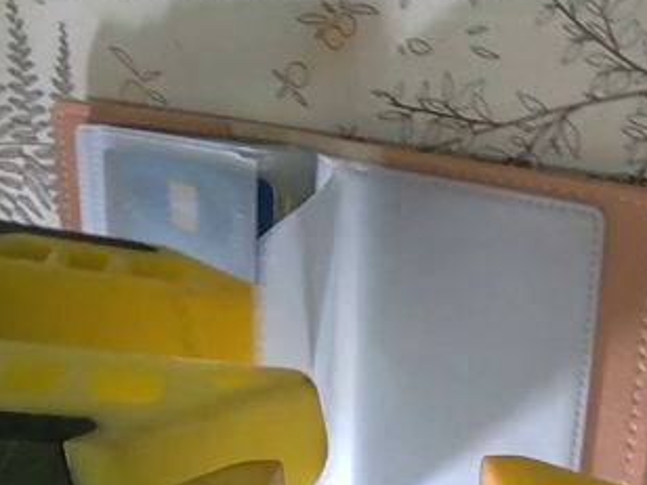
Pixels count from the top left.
Input: Please report how much more distance separates the camera from pixel column 419, row 248 than from pixel column 7, row 469. Roughly is fine.
Output: 7 centimeters
Input: Please report how much more distance separates the camera from pixel column 461, row 158 than from pixel column 110, row 462. Roughly is fine.
Output: 7 centimeters
Input: which one closer to camera, pixel column 202, row 299 or pixel column 349, row 145?
Output: pixel column 202, row 299
Input: How far is pixel column 353, row 357 from where the picture was taken? Roughly is fine.
Output: 17 centimeters
Input: How far off is pixel column 419, row 248 from pixel column 110, row 462? Roughly is fine.
Output: 8 centimeters
